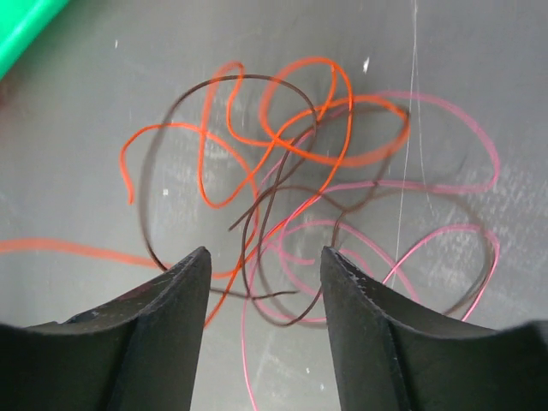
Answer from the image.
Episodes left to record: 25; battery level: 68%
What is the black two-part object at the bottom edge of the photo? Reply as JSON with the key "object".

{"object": "gripper fingers"}

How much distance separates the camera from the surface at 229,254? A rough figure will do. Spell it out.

Twenty-four centimetres

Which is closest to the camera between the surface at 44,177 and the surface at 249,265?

The surface at 249,265

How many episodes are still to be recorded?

25 episodes

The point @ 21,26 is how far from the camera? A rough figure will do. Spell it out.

Twenty-one centimetres

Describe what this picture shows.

A dark two-fingered gripper is held over a loose tangle of orange, pink and brown strings on a grey surface, with something bright green in the top left corner.

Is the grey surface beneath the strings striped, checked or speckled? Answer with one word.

Speckled

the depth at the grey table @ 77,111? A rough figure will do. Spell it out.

Twenty-five centimetres

